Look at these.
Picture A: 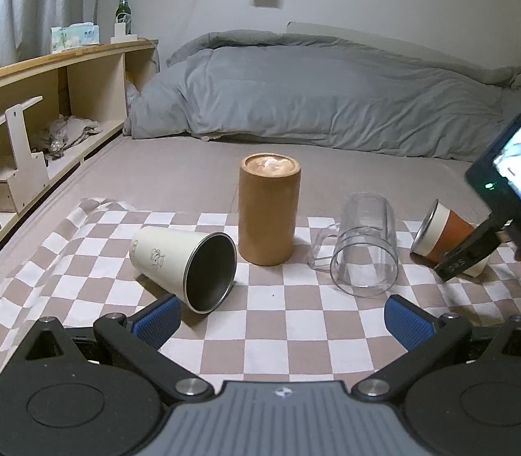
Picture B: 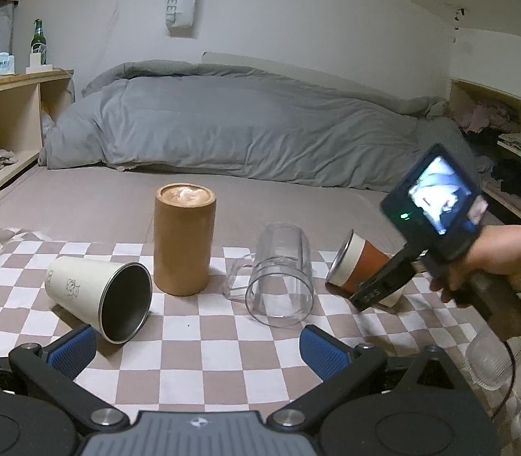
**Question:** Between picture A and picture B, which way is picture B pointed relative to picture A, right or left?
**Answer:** Right.

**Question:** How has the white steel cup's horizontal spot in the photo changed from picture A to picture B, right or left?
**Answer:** Left.

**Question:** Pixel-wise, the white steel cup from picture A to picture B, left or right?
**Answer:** Left.

